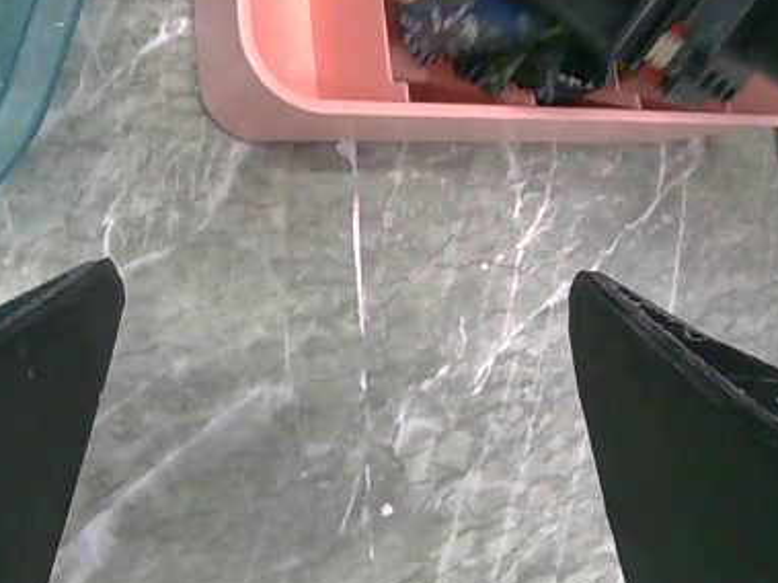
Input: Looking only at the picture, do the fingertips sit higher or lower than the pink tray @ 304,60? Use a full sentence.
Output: In the picture, the fingertips appear lower than the pink tray @ 304,60.
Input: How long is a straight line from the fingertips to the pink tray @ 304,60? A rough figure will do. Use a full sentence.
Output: Distance from the claw tips to the pink tray @ 304,60 is estimated at 9 inches.
